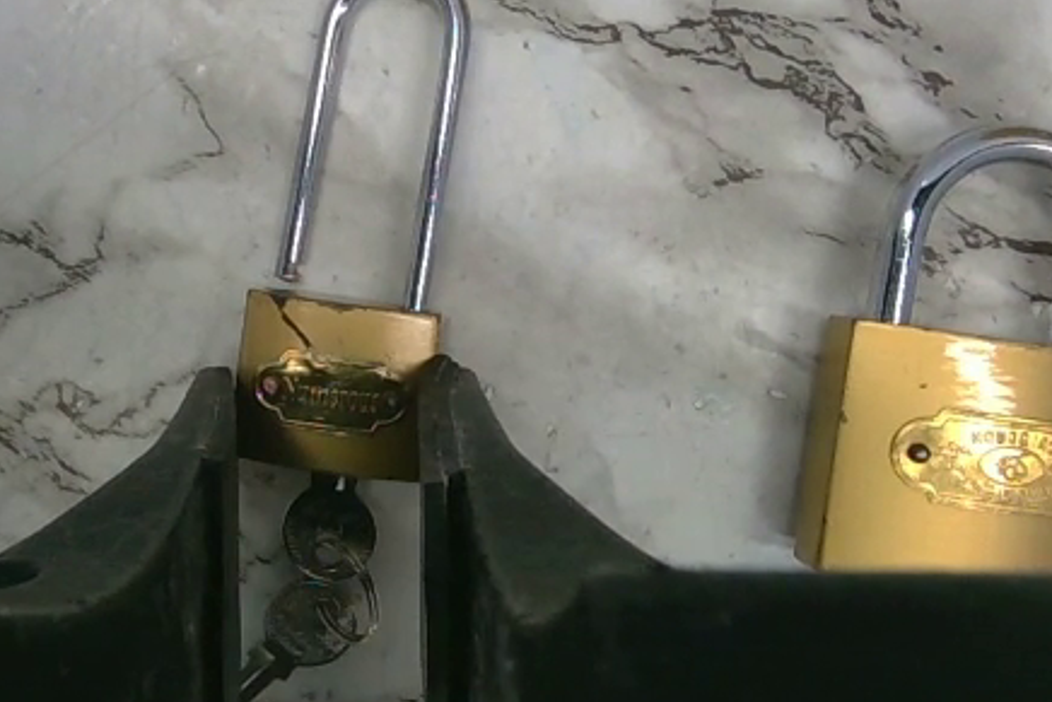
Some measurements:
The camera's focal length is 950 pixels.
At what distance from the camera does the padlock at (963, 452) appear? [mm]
It's roughly 139 mm from the lens.
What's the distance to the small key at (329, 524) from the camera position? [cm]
I'd say 15 cm.
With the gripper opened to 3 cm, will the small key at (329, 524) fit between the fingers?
Yes.
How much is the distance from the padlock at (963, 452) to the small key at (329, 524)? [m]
Approximately 0.10 m.
